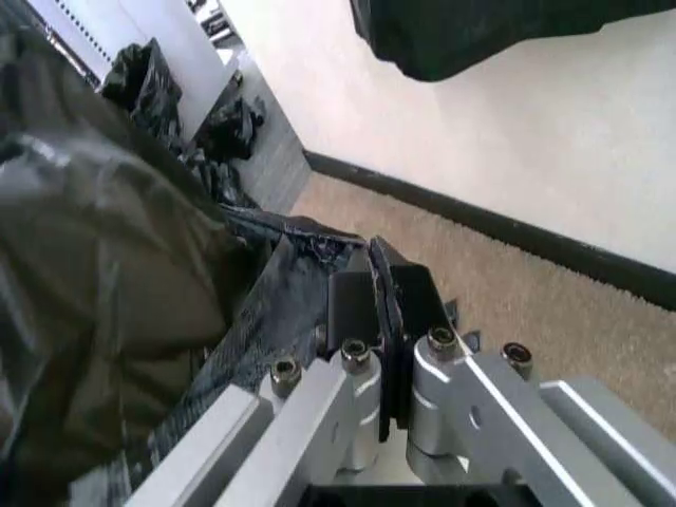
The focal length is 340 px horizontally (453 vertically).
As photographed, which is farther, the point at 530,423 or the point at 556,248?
the point at 556,248

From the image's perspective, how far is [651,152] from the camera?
1.095ft

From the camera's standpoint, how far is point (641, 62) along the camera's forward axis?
0.29m

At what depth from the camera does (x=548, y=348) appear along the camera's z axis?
1.631 feet

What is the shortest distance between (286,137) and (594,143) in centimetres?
85.3

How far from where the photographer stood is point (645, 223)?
390mm

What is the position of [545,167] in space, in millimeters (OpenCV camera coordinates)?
(268, -83, 432)

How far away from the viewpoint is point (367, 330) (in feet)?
0.33

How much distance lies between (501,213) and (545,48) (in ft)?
0.84

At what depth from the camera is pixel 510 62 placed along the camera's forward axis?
36.8 centimetres

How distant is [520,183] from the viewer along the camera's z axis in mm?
482

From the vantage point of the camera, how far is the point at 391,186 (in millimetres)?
735

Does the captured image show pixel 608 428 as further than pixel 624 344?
No

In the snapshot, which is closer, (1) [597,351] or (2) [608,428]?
(2) [608,428]

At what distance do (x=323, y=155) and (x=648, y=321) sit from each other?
0.66 m

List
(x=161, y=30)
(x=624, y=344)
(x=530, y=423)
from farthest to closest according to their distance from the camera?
(x=161, y=30) > (x=624, y=344) > (x=530, y=423)

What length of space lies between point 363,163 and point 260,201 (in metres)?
0.38

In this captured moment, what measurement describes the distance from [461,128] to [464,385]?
1.497 ft

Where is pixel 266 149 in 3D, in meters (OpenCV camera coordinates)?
(-0.220, -0.255, 1.106)

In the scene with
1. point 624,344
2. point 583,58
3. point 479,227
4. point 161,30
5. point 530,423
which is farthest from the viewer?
point 161,30

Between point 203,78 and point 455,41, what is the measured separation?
119.2cm

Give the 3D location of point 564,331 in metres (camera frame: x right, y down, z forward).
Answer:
(0.335, 0.084, 0.495)

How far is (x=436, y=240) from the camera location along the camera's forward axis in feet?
2.15
